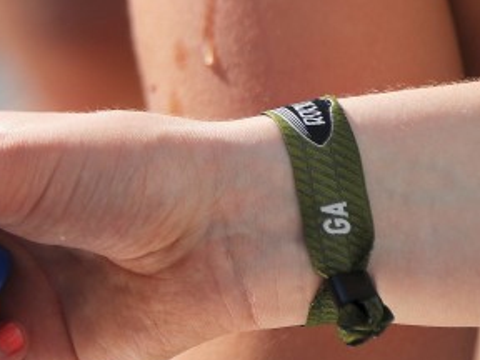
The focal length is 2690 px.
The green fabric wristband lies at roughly 72.3cm from the camera.
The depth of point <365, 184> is 72.0cm.
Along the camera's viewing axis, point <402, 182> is 72.1cm out.
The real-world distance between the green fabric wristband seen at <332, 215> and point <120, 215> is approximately 5.8cm.
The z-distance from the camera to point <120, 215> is 71.8cm.
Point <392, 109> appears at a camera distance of 71.9cm.
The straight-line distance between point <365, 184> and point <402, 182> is 1.0cm.
